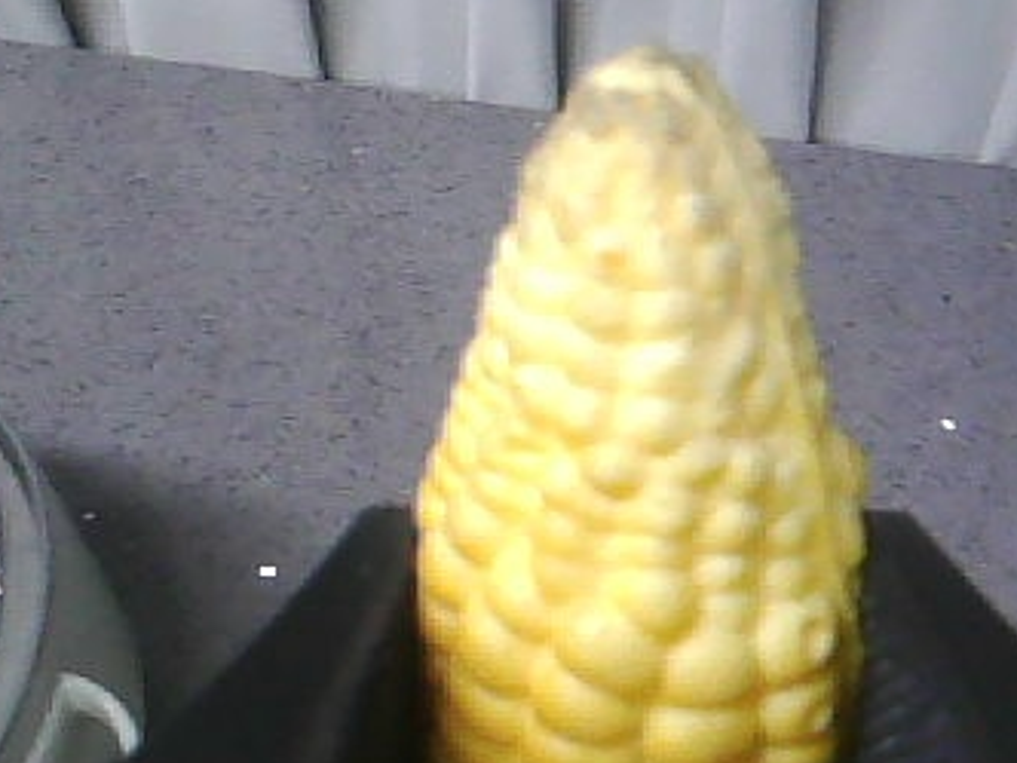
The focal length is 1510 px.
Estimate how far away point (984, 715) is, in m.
0.09
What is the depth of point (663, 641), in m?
0.10
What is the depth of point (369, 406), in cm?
63.3
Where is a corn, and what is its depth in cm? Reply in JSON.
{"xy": [638, 497], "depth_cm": 9.9}
